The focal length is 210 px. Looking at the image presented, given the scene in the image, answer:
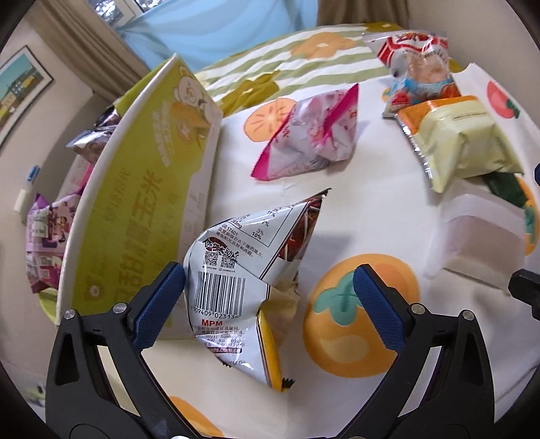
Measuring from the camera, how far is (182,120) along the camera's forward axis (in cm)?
19.9

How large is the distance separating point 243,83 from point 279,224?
2.881ft

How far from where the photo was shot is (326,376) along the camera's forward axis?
0.119 m

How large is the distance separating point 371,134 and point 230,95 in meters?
0.735

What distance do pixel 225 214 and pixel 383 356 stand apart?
8.31 inches

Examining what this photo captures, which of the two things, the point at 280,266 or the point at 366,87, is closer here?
the point at 280,266

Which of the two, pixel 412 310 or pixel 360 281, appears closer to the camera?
pixel 412 310

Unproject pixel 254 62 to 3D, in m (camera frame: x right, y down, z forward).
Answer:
(-0.080, -0.719, 0.840)

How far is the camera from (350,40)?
2.212ft

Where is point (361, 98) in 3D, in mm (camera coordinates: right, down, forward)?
(126, -153, 239)

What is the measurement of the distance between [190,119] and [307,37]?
39.15 inches

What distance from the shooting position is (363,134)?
0.694 ft

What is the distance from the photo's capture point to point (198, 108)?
234 millimetres

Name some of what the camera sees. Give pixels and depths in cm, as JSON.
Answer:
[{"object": "green cardboard box", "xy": [142, 189], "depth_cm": 14.0}, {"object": "barcode", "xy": [233, 280], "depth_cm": 9.6}]

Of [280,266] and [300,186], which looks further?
[300,186]

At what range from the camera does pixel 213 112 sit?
27.2 centimetres

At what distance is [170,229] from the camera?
16.4 cm

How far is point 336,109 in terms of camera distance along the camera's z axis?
18.0 cm
